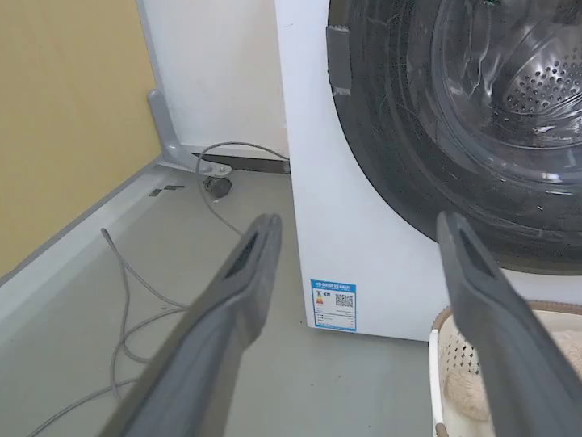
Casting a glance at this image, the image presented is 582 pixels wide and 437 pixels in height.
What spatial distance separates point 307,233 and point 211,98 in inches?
27.75

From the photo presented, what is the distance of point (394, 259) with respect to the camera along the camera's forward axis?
532mm

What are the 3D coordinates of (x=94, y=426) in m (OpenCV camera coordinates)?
(-0.278, 0.298, 0.628)

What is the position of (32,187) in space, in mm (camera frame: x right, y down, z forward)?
(-487, -60, 842)

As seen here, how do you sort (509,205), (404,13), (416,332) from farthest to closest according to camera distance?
(416,332)
(509,205)
(404,13)

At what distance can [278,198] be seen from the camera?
42.13 inches

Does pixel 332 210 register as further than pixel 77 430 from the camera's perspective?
No

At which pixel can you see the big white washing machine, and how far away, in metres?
[306, 162], 0.482 metres

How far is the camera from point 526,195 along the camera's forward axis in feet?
1.349

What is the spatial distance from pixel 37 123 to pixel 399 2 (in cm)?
75.4

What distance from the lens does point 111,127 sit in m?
0.991

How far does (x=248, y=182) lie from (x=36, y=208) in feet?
1.592

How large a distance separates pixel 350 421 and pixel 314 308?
6.74 inches

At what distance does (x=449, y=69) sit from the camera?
0.395 m

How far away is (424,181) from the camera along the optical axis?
0.419 metres

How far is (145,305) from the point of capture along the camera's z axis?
828 mm

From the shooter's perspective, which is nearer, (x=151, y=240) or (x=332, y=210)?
(x=332, y=210)

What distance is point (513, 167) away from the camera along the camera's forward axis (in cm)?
42.5
